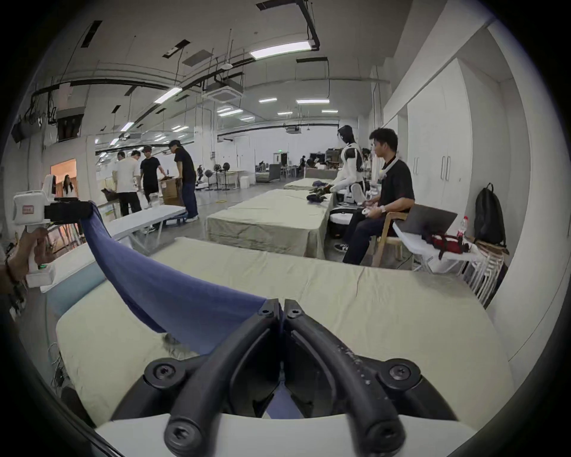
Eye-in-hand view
Is pixel x=189, y=142 further back in the scene than pixel x=320, y=286? Answer: yes
Now find how far pixel x=337, y=271 is from pixel x=162, y=126. [cm] No need to be exact. Answer: about 1082cm
Find out if pixel x=305, y=260 is farther than 50cm from the camera Answer: yes
